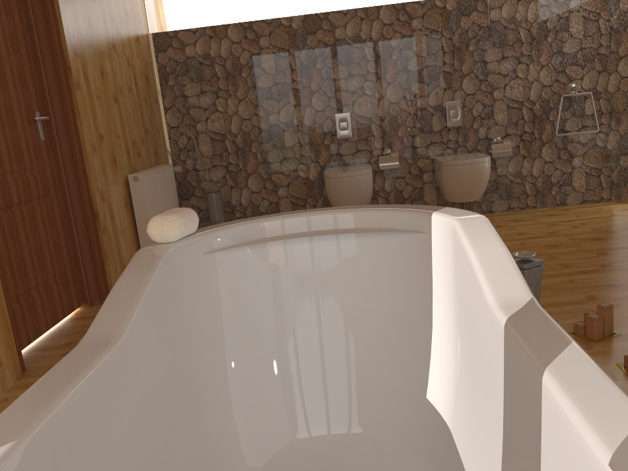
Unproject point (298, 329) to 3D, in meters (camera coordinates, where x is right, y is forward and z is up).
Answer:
(-0.05, 1.71, -0.27)

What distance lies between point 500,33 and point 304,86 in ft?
5.14

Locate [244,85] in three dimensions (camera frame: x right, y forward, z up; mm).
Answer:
(-553, 4677, 1196)

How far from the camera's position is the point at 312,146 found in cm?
475

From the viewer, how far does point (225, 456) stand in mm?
1501

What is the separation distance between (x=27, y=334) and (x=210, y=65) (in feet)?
8.61

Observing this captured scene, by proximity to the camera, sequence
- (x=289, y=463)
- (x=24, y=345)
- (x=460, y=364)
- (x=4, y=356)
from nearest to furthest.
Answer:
1. (x=460, y=364)
2. (x=289, y=463)
3. (x=4, y=356)
4. (x=24, y=345)

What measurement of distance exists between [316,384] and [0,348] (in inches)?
57.7

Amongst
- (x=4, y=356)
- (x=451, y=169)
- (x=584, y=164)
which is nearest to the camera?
(x=4, y=356)

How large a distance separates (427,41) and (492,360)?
389 centimetres

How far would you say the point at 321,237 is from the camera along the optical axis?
1.70 meters

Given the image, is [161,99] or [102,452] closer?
[102,452]

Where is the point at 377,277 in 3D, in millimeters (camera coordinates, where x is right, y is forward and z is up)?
(180, 1664, -118)

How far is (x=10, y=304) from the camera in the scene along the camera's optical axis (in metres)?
2.77

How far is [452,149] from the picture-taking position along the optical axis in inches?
185

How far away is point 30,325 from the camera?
9.50ft

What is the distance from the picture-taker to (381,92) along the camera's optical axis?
463 cm

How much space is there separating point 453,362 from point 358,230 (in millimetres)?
441

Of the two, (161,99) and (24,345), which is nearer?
(24,345)

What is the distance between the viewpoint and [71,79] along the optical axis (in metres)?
3.27

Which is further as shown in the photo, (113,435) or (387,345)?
(387,345)

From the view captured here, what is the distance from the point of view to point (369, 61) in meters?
4.59

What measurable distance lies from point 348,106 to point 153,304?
142 inches
